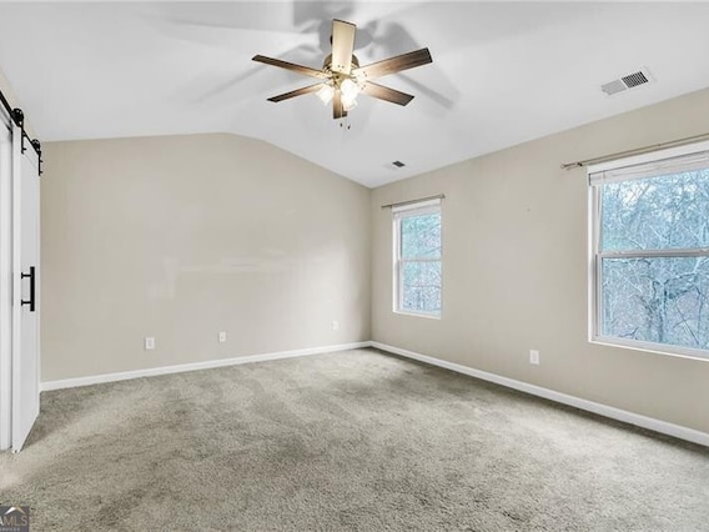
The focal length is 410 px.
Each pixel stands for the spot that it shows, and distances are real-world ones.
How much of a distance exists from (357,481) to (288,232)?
3.60 metres

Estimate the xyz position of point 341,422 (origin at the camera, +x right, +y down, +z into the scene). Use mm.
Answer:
(-103, 1213, 3147)

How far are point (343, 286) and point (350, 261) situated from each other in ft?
1.22

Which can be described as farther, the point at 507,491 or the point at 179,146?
the point at 179,146

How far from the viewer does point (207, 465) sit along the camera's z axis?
2.48 meters

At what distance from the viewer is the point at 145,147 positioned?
445 cm

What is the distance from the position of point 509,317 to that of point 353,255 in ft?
8.25

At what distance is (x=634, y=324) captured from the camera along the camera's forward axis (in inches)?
126

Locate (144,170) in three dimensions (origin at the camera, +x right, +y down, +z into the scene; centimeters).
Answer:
(-232, -105, 445)

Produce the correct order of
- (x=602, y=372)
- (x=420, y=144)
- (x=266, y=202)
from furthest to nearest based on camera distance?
(x=266, y=202) → (x=420, y=144) → (x=602, y=372)

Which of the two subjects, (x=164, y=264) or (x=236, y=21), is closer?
(x=236, y=21)

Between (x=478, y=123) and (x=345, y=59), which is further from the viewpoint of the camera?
(x=478, y=123)

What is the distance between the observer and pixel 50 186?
4003 millimetres

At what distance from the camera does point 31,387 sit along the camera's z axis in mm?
3101

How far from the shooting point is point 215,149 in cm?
486

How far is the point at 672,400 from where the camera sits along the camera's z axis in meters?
2.89

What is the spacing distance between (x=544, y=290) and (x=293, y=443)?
8.42 feet

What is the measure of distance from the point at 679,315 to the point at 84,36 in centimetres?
440

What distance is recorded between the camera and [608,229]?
3.35 meters

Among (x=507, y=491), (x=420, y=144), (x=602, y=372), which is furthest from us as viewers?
(x=420, y=144)

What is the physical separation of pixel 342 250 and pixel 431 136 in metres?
2.19

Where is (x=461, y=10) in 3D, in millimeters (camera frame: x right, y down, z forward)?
(626, -1500, 2395)

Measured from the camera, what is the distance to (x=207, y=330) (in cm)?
481
